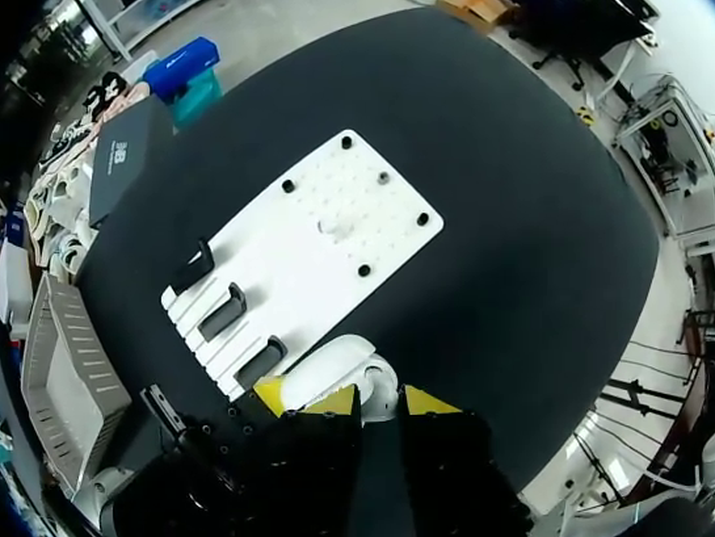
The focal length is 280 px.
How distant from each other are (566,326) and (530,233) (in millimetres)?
131

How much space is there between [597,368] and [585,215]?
226 millimetres

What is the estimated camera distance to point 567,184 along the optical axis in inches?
11.85

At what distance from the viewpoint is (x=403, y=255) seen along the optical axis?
0.28 m

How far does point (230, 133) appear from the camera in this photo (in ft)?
1.00

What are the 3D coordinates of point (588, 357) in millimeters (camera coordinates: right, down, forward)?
(317, 121, 269)

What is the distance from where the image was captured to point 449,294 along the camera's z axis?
27.8 centimetres

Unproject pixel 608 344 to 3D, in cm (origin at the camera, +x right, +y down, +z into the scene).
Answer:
(36.7, 10.8, 27.1)

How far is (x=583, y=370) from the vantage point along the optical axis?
0.27 meters

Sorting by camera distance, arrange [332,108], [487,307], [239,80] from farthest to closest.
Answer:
[239,80] > [332,108] > [487,307]

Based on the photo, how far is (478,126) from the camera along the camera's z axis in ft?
1.01

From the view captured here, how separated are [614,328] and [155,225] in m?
0.67

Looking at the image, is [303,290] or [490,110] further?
[490,110]

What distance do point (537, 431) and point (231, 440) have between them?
352mm

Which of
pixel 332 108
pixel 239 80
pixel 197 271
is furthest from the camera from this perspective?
pixel 239 80

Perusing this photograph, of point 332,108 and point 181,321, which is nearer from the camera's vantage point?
point 181,321

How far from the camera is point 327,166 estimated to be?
287 mm

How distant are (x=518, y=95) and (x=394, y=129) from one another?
0.24 meters

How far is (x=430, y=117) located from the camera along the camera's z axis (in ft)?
1.01

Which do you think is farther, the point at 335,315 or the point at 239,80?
the point at 239,80

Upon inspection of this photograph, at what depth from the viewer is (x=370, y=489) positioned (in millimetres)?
246

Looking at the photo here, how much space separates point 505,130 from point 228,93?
1.304 feet

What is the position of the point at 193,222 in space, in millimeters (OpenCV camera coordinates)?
(-197, -57, 287)
